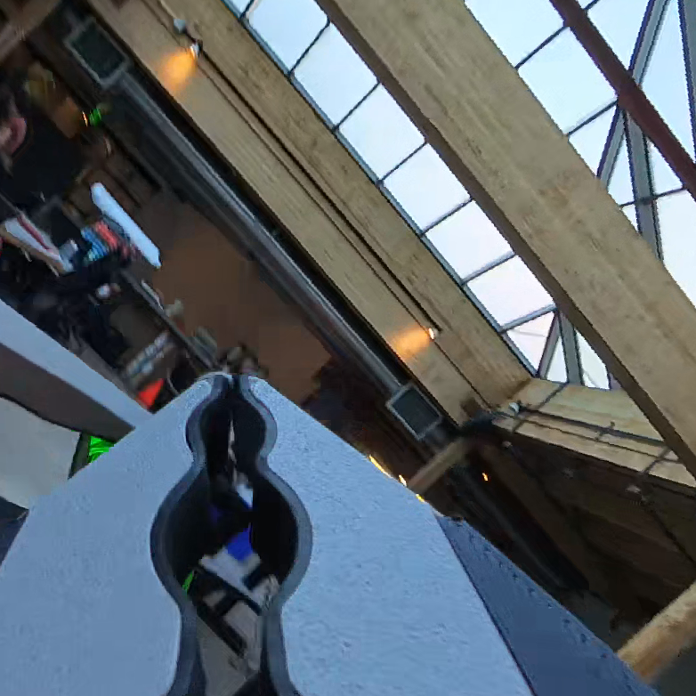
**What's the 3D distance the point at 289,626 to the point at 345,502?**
Estimated: 24 millimeters.

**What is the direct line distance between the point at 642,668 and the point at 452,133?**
Roughly 3669 millimeters in a straight line.

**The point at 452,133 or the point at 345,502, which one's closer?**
Looks like the point at 345,502.

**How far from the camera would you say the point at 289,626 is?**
Depth: 76 millimeters.

